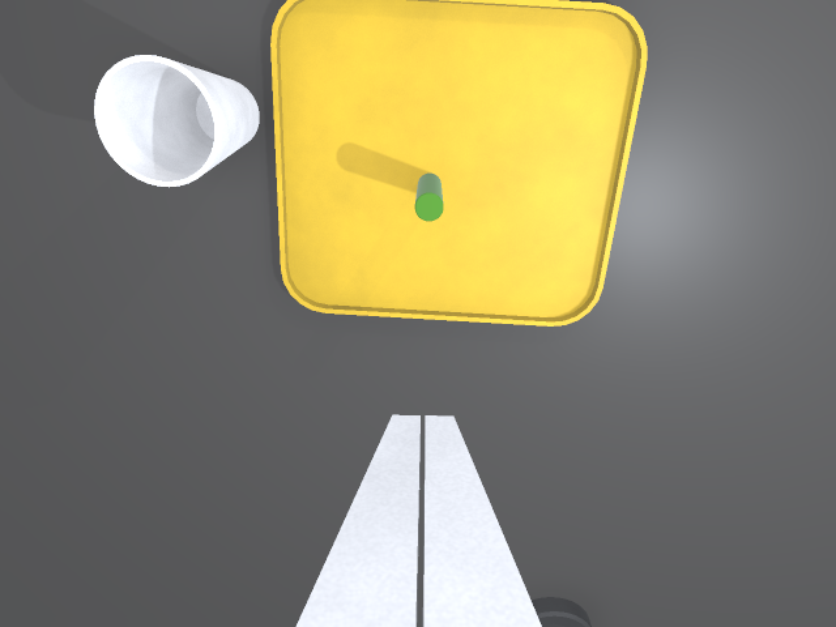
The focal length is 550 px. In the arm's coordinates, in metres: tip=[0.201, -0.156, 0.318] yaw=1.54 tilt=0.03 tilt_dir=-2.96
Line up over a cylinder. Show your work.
Cylinder: at (429, 197)
Spot straight below the gripper: (428, 213)
Offset right in the image ≈ 0.000 m
Offset up in the image ≈ 0.010 m
Image right, in the arm's axes = (cos(yaw), sin(yaw)) = (cos(1.54), sin(1.54)) = (0.031, 1.000)
Image up, in the arm's axes = (-sin(yaw), cos(yaw)) = (-1.000, 0.031)
Move = offset right × image right + offset up × image up = 0.000 × (0.031, 1.000) + 0.010 × (-1.000, 0.031) = (-0.010, 0.000) m
Goal = tip + move = (0.201, -0.156) + (-0.010, 0.000) = (0.191, -0.156) m
Length of the move = √((-0.010)² + 0.000²) = 0.010 m
Lined up before the move (within 0.02 m)? 0.010 < 0.02, so yes
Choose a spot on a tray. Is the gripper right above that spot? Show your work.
Tray: at (464, 119)
Spot straight below the gripper: (428, 213)
Offset right in the image ≈ 0.024 m
Offset up in the image ≈ 0.051 m
Image right, in the arm's axes = (cos(yaw), sin(yaw)) = (cos(1.54), sin(1.54)) = (0.031, 1.000)
Image up, in the arm's axes = (-sin(yaw), cos(yaw)) = (-1.000, 0.031)
Move = offset right × image right + offset up × image up = 0.024 × (0.031, 1.000) + 0.051 × (-1.000, 0.031) = (-0.050, 0.026) m
Goal = tip + move = (0.201, -0.156) + (-0.050, 0.026) = (0.151, -0.130) m
Length of the move = √((-0.050)² + 0.026²) = 0.056 m
Lined up (within 0.02 m)? 0.056 ≥ 0.02, so no
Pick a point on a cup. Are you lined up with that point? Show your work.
Cup: at (171, 119)
Spot straight below the gripper: (428, 213)
Offset right in the image ≈ -0.172 m
Offset up in the image ≈ 0.051 m
Image right, in the arm's axes = (cos(yaw), sin(yaw)) = (cos(1.54), sin(1.54)) = (0.031, 1.000)
Image up, in the arm's axes = (-sin(yaw), cos(yaw)) = (-1.000, 0.031)
Move = offset right × image right + offset up × image up = -0.172 × (0.031, 1.000) + 0.051 × (-1.000, 0.031) = (-0.056, -0.170) m
Goal = tip + move = (0.201, -0.156) + (-0.056, -0.170) = (0.145, -0.326) m
Length of the move = √((-0.056)² + (-0.170)²) = 0.179 m
Lined up (within 0.02 m)? 0.179 ≥ 0.02, so no
